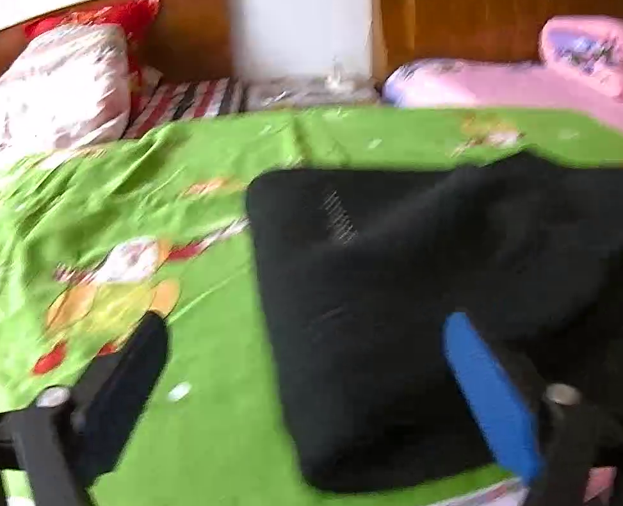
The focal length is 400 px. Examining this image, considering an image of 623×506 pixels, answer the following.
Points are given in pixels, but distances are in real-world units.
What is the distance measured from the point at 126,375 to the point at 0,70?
202.2cm

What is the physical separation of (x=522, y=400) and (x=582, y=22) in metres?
1.84

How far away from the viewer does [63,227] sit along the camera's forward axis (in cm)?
34.8

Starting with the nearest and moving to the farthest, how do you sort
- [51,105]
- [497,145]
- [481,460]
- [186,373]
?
[481,460]
[186,373]
[497,145]
[51,105]

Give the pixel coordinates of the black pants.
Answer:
(472, 277)

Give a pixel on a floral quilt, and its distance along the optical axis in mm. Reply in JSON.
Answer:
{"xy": [43, 91], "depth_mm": 1016}

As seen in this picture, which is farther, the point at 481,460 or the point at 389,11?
the point at 389,11

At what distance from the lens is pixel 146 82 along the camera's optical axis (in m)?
1.39

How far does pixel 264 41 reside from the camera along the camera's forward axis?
1498 mm

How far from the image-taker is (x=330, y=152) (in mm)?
475

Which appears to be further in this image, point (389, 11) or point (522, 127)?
point (389, 11)

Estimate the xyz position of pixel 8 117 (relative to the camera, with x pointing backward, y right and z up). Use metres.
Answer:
(-1.011, -1.053, 0.436)

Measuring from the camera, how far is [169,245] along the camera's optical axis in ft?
1.08

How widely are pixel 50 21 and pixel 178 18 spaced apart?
1.871ft

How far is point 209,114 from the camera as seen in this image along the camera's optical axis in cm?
121.1

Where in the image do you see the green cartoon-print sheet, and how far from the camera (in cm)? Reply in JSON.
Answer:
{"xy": [56, 238], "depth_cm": 33.2}

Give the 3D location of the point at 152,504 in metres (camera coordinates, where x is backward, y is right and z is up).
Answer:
(-0.154, -0.076, -0.125)

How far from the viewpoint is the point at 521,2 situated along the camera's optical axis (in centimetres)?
134.4

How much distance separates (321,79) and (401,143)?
1.23 meters

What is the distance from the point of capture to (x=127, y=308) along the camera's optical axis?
265 mm
